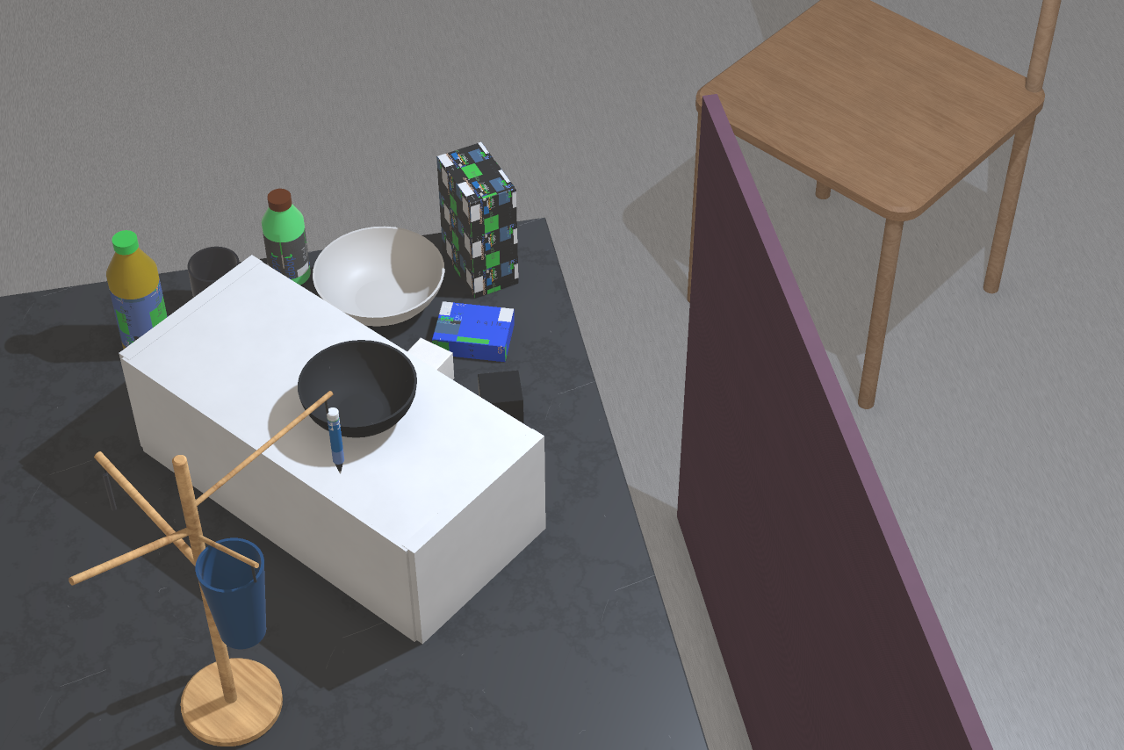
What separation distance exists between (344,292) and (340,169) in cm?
129.5

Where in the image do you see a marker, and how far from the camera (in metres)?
(335,437), 2.039 metres

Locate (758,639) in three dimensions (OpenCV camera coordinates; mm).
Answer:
(275, 371, 2806)

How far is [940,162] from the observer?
3164 mm

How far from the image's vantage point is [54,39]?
13.578 feet

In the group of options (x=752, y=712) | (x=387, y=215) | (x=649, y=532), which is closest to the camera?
(x=752, y=712)

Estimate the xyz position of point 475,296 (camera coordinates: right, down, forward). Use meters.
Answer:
(-0.112, -0.102, 2.600)

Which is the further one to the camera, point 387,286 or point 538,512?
point 387,286

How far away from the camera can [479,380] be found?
95.85 inches

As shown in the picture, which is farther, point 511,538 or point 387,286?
point 387,286

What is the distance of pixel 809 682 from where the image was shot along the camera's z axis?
2.551 metres

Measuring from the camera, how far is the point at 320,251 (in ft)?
8.745

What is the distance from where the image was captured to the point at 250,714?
2.149 metres

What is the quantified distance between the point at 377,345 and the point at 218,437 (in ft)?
0.680

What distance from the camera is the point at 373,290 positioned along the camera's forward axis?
8.560ft

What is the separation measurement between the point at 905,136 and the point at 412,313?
1050mm

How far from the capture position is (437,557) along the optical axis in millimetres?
2157

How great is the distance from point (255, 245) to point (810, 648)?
5.224 ft
